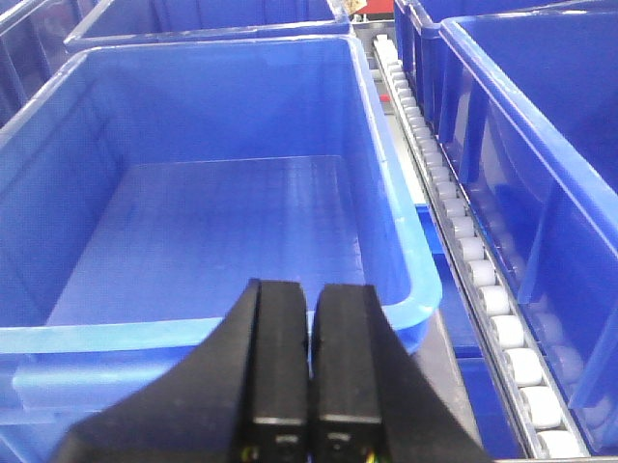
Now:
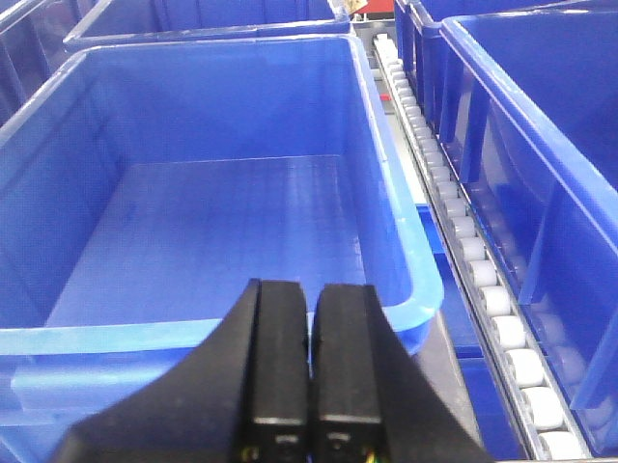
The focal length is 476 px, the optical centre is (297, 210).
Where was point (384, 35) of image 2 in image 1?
[384, 35]
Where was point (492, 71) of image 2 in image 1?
[491, 72]
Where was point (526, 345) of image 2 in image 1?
[525, 345]
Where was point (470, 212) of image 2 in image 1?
[469, 212]
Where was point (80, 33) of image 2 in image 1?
[81, 33]
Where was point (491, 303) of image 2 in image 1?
[490, 303]
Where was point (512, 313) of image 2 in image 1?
[511, 312]
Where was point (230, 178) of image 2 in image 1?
[230, 179]
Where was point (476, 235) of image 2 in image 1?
[475, 235]
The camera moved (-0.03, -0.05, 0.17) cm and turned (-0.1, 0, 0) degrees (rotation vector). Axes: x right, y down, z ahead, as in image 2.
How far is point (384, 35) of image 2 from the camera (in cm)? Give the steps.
In image 1: (384, 35)
Lens distortion: small
Without the rotation = (384, 35) rotated by (0.1, 0, 0) degrees = (384, 34)
Shift in y = 34 − 35 = -1 px, too small to triangulate
Depth by eye ≈ 104.0 cm
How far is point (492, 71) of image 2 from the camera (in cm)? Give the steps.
In image 1: (491, 72)
Lens distortion: small
Without the rotation = (491, 72) rotated by (0.1, 0, 0) degrees = (491, 71)
Shift in x = 491 − 492 = -1 px, too small to triangulate
Depth by eye ≈ 44.6 cm
